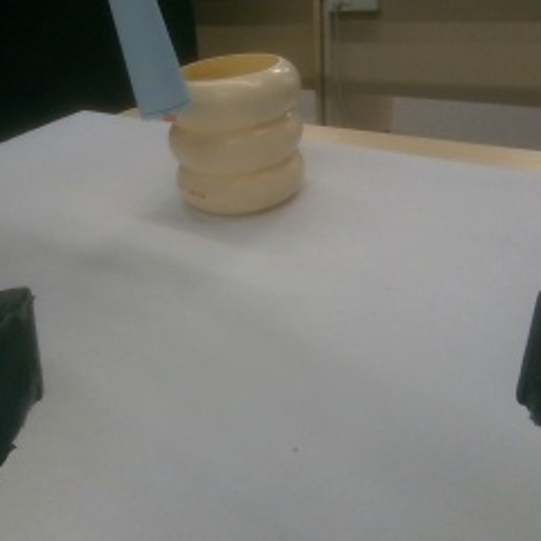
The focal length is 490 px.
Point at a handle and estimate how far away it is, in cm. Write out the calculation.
Pixel: (145, 52)
Edge pixels: (126, 64), (174, 49)
Size in pixels = √((174 - 126)² + (64 - 49)²) = 50 px
Actual size ≈ 2.7 cm
Distance = focal length × actual size / size in pixels = 490 × 2.7 / 50 = 26.5 cm
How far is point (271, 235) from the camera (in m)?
0.34
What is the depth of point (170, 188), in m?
0.43
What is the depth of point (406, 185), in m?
0.38
